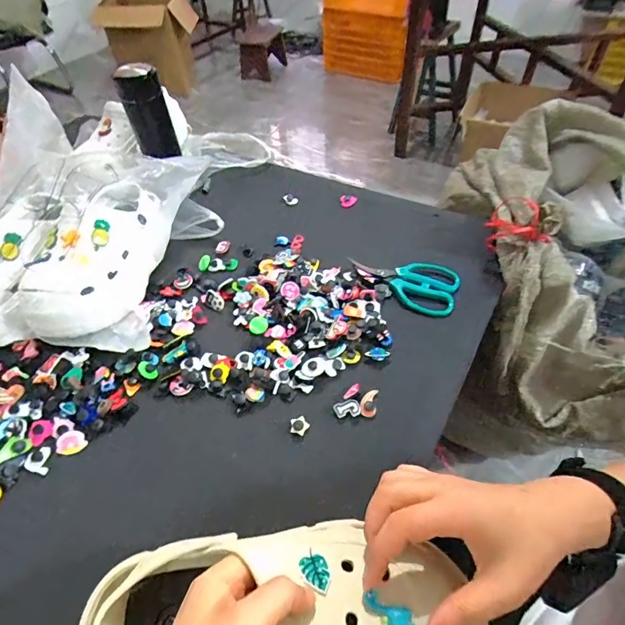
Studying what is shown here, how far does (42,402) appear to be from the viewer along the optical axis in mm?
462

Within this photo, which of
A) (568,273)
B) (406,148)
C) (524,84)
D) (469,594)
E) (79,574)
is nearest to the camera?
(469,594)

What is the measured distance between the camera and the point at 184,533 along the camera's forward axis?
0.39 m

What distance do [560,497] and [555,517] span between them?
0.02 metres

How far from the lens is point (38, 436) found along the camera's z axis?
1.422ft

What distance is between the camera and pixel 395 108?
2.58m

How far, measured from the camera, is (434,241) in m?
0.64

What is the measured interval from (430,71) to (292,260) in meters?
2.46

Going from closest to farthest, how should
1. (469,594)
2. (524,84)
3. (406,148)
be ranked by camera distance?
(469,594), (524,84), (406,148)

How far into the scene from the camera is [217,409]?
0.45m

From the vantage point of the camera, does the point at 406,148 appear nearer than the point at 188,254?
No

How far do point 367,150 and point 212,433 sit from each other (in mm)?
2620

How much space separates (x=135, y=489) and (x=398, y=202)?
0.55 meters

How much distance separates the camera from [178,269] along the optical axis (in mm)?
582

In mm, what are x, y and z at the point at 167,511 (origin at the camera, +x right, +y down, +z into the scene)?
(-143, 196, 401)

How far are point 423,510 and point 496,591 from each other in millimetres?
60

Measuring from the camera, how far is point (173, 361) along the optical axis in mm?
487

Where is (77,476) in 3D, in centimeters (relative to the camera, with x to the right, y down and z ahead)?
(-23.9, 16.7, 41.5)

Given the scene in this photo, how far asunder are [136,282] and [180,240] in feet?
0.46

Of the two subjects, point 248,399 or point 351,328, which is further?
point 351,328

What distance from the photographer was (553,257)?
62.5cm

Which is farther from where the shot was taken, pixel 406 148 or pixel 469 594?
pixel 406 148

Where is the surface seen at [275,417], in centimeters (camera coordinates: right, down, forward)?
(-4.0, 11.4, 44.2)
